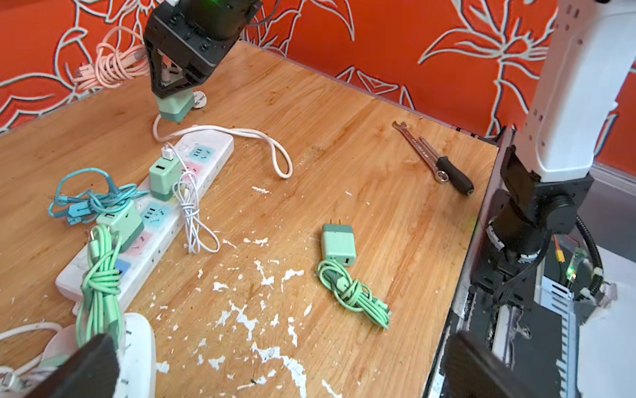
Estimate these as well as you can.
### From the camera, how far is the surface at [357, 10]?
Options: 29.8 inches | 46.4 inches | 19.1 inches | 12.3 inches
29.8 inches

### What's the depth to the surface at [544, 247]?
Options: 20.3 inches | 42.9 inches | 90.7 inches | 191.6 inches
20.3 inches

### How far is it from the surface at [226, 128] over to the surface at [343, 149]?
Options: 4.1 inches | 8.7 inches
8.7 inches

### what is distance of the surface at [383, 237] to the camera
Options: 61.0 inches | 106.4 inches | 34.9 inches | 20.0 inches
20.0 inches

